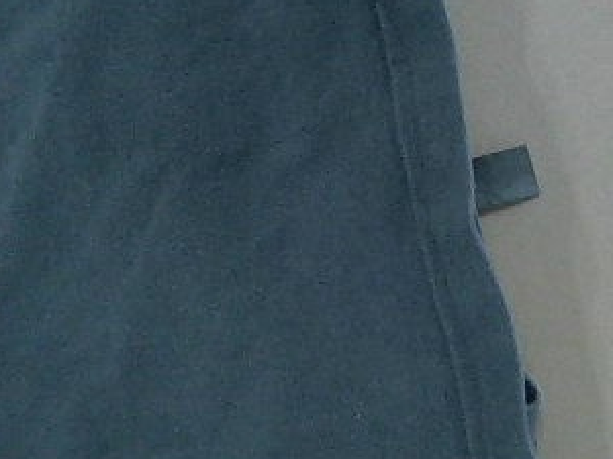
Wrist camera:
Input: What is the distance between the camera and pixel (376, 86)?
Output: Roughly 29.7 centimetres from the viewpoint.
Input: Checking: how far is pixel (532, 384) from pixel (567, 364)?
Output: Just about 1.3 centimetres.
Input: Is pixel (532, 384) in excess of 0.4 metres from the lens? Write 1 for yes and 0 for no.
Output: 0
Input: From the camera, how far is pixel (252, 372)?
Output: Maybe 31.9 centimetres.
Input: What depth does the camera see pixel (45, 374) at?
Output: Depth: 34.9 centimetres.
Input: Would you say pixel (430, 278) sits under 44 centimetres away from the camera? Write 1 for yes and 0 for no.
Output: 1
